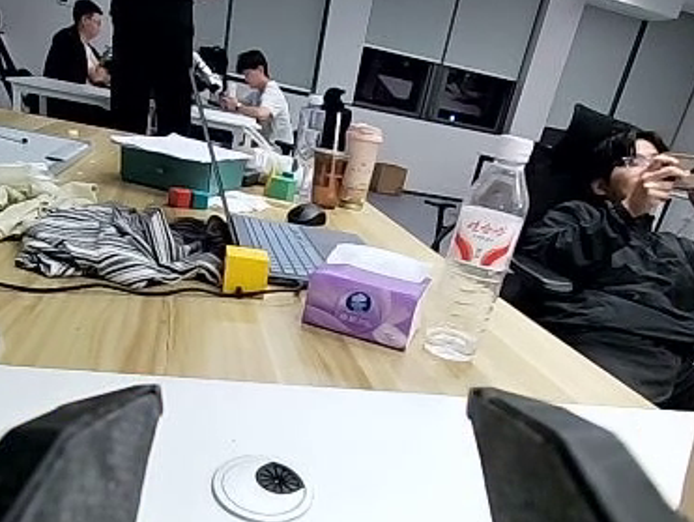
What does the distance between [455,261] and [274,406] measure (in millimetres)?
285

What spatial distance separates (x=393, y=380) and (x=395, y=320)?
3.37 inches

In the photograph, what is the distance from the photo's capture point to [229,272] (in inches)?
25.20

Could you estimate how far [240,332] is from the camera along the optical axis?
54.0 centimetres

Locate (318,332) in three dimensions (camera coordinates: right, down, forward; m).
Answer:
(-0.029, 0.075, 0.592)

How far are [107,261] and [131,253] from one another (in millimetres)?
31

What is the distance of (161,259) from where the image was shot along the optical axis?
633 millimetres

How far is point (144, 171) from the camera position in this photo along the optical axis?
1.054m

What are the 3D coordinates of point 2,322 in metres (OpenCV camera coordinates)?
(-0.281, 0.049, 0.440)

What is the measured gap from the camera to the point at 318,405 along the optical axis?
0.405 m

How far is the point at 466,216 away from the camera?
0.587 meters

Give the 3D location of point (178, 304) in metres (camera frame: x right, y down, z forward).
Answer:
(-0.173, 0.044, 0.569)

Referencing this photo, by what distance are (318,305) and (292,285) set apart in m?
0.112

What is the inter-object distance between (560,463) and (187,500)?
0.264m

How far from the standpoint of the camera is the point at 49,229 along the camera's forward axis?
0.612 metres

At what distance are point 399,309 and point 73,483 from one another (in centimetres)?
53.2

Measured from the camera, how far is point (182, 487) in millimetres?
292

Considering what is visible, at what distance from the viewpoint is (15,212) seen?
0.657 meters
